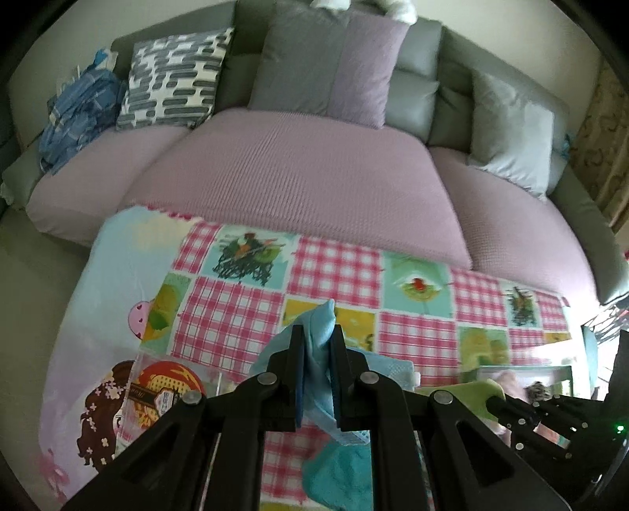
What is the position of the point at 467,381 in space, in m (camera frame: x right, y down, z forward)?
(0.204, 0.148, 0.248)

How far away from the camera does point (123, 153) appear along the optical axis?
47.8 centimetres

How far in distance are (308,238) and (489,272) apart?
1.215ft

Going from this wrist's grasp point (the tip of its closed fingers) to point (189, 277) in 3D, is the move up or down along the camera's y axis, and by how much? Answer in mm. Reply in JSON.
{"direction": "up", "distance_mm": 25}

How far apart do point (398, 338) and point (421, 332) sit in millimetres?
35

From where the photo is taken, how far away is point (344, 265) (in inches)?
12.99

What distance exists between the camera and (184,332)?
0.255 m

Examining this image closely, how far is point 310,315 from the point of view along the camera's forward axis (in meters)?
0.117

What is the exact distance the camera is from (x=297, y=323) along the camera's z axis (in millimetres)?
120

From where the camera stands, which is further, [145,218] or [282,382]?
[145,218]

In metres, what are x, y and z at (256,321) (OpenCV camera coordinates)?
(-0.067, 0.060, 0.276)

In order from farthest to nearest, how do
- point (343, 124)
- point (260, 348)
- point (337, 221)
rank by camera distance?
1. point (343, 124)
2. point (337, 221)
3. point (260, 348)

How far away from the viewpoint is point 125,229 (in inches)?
12.67

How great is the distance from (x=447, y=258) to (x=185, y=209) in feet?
1.567

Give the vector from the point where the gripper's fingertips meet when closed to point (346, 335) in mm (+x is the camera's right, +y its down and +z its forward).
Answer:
(40, 43, 148)

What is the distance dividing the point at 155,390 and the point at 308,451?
16.6cm

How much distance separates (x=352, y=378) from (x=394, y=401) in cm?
1.9

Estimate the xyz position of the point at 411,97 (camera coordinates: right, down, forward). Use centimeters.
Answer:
(32.7, -57.9, 60.6)

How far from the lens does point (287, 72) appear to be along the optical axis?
502 mm

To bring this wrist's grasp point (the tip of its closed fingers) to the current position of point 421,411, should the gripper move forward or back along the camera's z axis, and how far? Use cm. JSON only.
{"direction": "back", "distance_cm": 6.5}

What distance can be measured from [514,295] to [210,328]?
19.70 inches

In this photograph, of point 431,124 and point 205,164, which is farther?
point 431,124

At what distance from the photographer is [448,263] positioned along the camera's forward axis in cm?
38.4

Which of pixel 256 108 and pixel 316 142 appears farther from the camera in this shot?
pixel 256 108

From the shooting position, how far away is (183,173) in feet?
1.404

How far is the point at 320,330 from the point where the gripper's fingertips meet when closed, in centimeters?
2.5

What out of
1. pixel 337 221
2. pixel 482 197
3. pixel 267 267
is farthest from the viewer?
pixel 482 197
